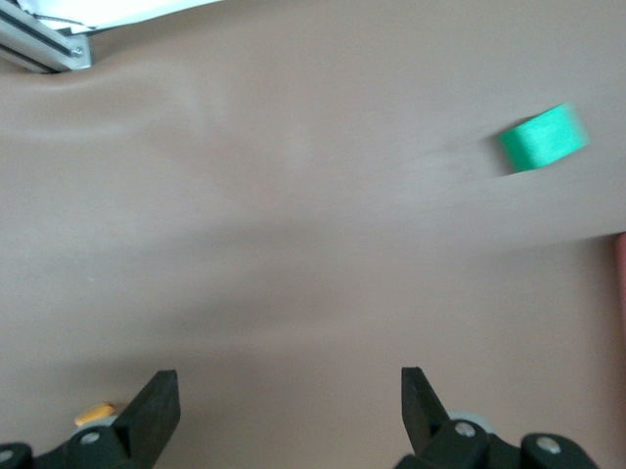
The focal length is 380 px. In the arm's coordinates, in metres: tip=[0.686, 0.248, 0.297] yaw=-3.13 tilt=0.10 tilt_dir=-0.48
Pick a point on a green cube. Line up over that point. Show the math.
Green cube: at (553, 134)
Going straight down, the gripper lands at: (324, 268)
Offset right in the picture ≈ 0.235 m
Offset up in the picture ≈ 0.144 m
Picture right, in the arm's axes = (cos(yaw), sin(yaw)) = (cos(-3.13), sin(-3.13)) = (-1.000, -0.012)
Picture up, in the arm's axes = (-sin(yaw), cos(yaw)) = (0.012, -1.000)
Move = offset right * picture right + offset up * picture up = 0.235 * (-1.000, -0.012) + 0.144 * (0.012, -1.000) = (-0.233, -0.147) m
Goal = tip + move = (0.686, 0.248) + (-0.233, -0.147) = (0.453, 0.101) m
Distance to move = sqrt((-0.233)^2 + (-0.147)^2) = 0.275 m
Lined up already (within 0.02 m)? 0.275 >= 0.02, so no
